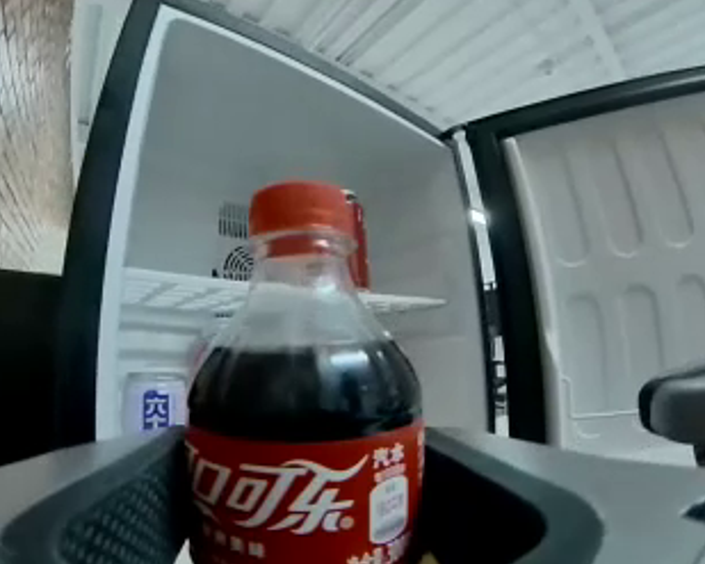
Which is further off, the cola bottle at (306, 503) or the surface at (229, 17)?
The surface at (229, 17).
What's the depth of the surface at (5, 247) in this frame?
937 mm.
What's the 3D distance the cola bottle at (306, 503) to the surface at (471, 288)?
369 mm.
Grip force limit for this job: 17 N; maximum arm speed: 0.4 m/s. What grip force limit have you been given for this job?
17 N
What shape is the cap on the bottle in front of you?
The cap is a short, round cylinder.
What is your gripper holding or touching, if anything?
A cola bottle with a red label appears to be held between the dark gripper jaws.
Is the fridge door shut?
No, it's open.
Depth to the surface at (521, 183), please.
373 mm.
